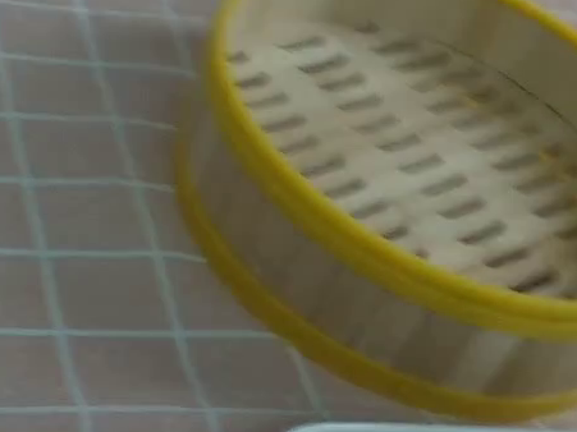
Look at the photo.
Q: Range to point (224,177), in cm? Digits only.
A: 46.3
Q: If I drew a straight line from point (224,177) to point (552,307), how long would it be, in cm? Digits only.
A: 13.2
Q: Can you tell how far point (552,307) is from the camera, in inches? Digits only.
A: 17.2
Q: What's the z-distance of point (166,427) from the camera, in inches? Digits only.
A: 16.3
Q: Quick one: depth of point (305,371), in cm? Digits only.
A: 45.8
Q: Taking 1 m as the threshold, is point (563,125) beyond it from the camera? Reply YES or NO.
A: NO.
